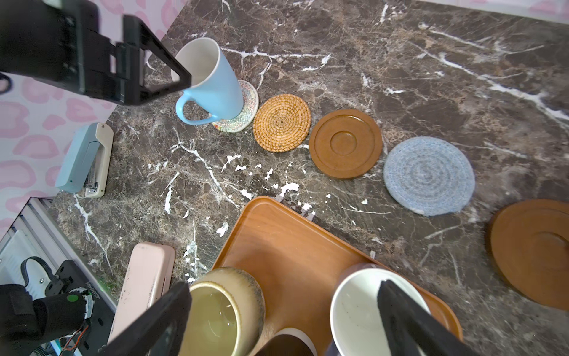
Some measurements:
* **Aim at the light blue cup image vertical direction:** up
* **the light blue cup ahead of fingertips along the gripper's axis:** 26 centimetres
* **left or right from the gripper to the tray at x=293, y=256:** right
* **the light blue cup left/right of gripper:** left
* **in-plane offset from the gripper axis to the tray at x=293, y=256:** right by 2 centimetres / down by 14 centimetres
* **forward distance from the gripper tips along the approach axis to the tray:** 15 centimetres
